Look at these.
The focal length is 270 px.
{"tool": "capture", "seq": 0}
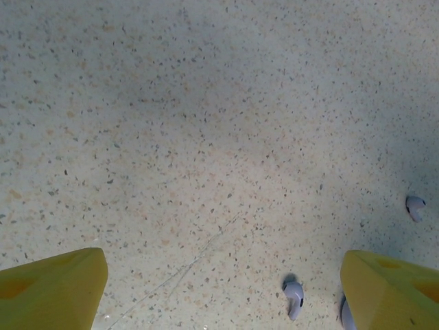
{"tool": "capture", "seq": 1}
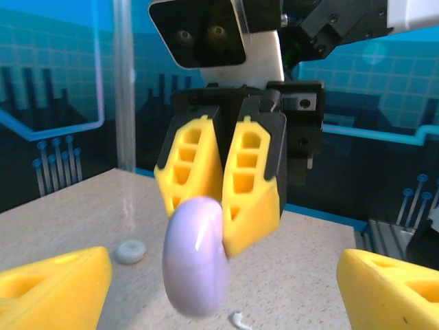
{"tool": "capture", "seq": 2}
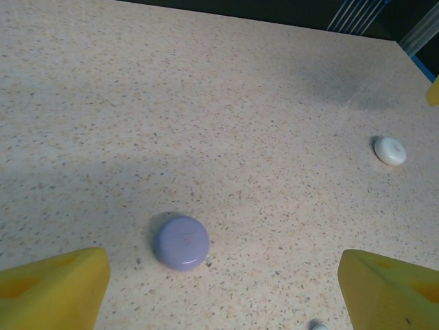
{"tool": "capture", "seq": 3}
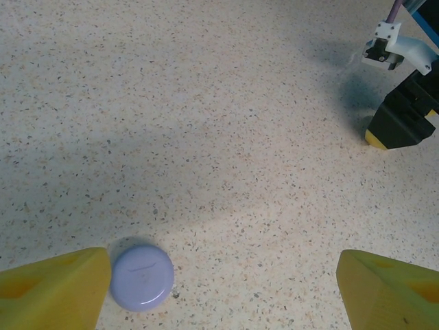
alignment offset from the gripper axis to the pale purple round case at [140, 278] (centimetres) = left 6.2 / down 9.6
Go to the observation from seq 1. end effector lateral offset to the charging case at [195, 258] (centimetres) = left 1.0
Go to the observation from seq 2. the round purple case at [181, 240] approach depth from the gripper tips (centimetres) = 11.2
